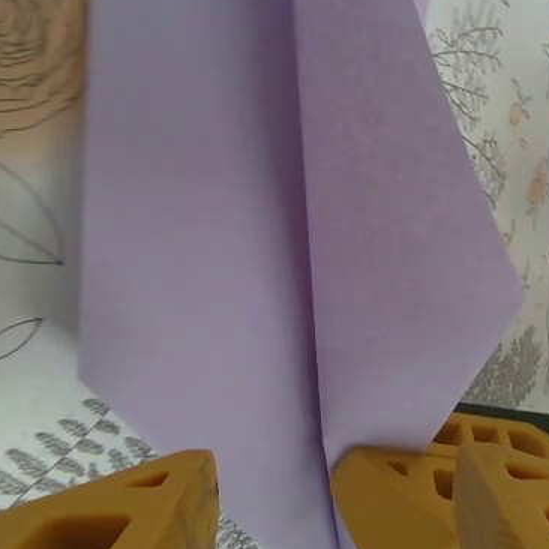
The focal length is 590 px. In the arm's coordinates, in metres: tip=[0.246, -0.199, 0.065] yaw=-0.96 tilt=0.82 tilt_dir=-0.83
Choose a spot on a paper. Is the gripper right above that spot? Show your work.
Paper: at (201, 344)
Where the gripper would land: (153, 359)
Error right in the image ≈ 0.012 m
Error up in the image ≈ 0.000 m
Image right, in the arm's axes = (cos(yaw), sin(yaw)) = (cos(-0.96), sin(-0.96)) = (0.574, -0.819)
Image up, in the arm's axes = (-sin(yaw), cos(yaw)) = (0.819, 0.574)
Move = error right × image right + error up × image up = 0.012 × (0.574, -0.819) + 0.000 × (0.819, 0.574) = (0.007, -0.010) m
Goal = tip + move = (0.246, -0.199) + (0.007, -0.010) = (0.253, -0.209) m
Distance to move = √(0.007² + (-0.010)²) = 0.012 m
Lined up (within 0.02 m)? 0.012 < 0.02, so yes
